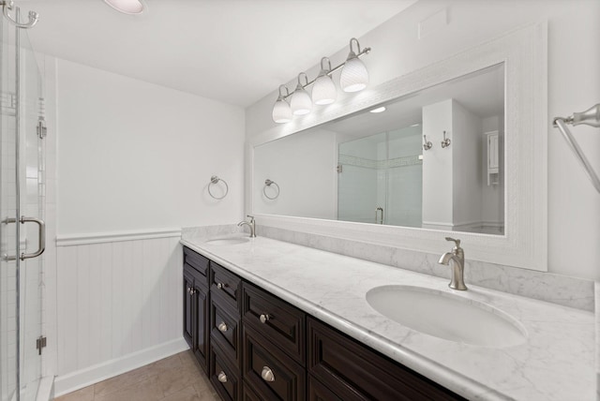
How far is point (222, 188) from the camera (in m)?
2.471
